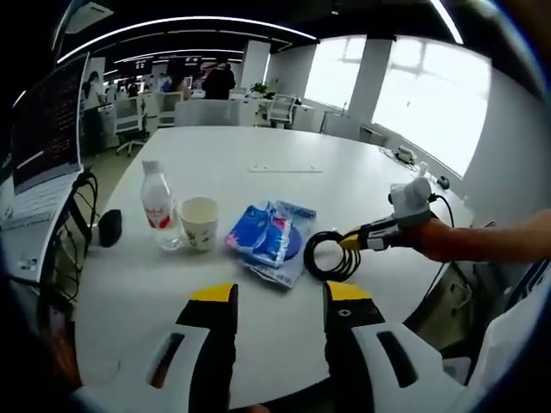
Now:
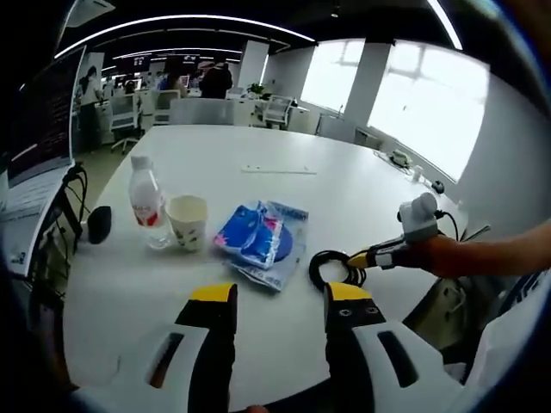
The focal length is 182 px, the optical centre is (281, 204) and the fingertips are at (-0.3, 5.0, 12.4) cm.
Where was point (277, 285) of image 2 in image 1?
[287, 282]
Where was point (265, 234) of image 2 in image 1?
[275, 233]
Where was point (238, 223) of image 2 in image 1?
[249, 223]
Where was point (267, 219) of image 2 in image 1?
[276, 219]
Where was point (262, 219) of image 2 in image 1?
[271, 219]
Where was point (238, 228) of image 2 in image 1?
[249, 228]
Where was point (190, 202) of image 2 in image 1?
[202, 204]
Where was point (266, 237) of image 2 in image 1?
[276, 236]
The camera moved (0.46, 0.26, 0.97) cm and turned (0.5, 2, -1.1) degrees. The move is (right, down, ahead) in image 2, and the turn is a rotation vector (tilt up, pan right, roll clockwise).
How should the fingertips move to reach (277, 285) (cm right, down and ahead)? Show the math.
Match in image 1: (287, 282)
Lens distortion: small
Corrected for the turn = (287, 282) rotated by (-0.5, -2, 1.1) degrees = (279, 284)
Shift in x = 279 − 277 = 2 px, too small to triangulate
Depth by eye ≈ 26.1 cm
Right of the camera ≈ -0.6 cm
Down from the camera ≈ 12.4 cm
From the fingertips = (right, down, depth) − fingertips = (-0.6, 12.4, 26.1) − (-0.3, 5.0, 12.4) = (-0.3, 7.4, 13.7) cm
Between the fingers? no
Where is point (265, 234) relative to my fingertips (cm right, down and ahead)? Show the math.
Match in image 1: (275, 233)
Lens distortion: small
Corrected for the turn = (275, 233) rotated by (-0.5, -2, 1.1) degrees = (268, 235)
Shift in x = 268 − 265 = 3 px, too small to triangulate
Depth by eye ≈ 34.5 cm
Right of the camera = (x − centre x) × depth ÷ focal length = (265 − 281) × 34.5 ÷ 182 = -3.0 cm
Down from the camera = (y − centre y) × depth ÷ focal length = (234 − 204) × 34.5 ÷ 182 = 5.7 cm
From the fingertips = (right, down, depth) − fingertips = (-3.0, 5.7, 34.5) − (-0.3, 5.0, 12.4) = (-2.7, 0.7, 22.1) cm
Between the fingers? no
